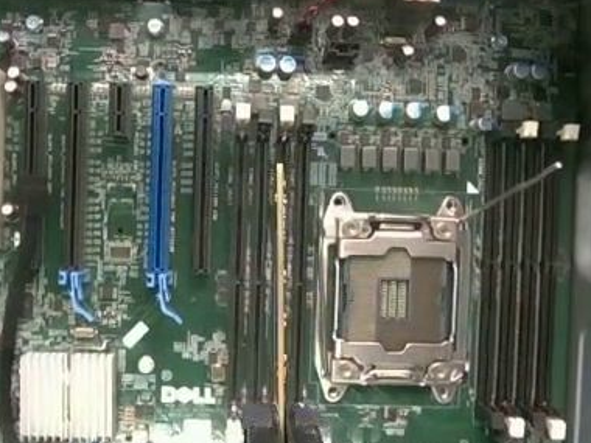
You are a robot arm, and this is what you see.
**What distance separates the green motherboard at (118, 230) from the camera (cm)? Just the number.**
29.4

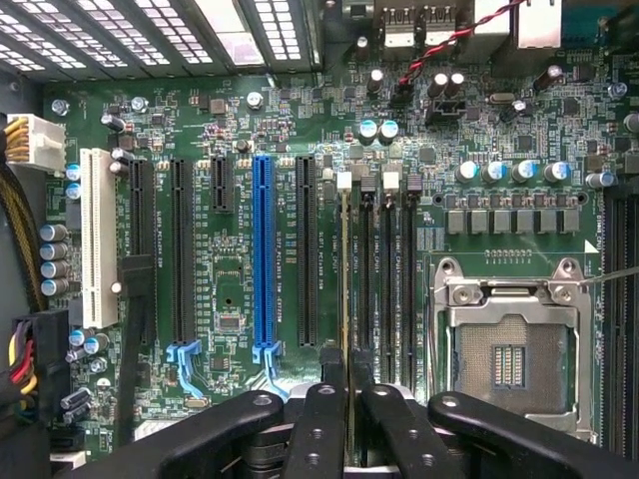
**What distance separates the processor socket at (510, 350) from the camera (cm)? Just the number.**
18.6

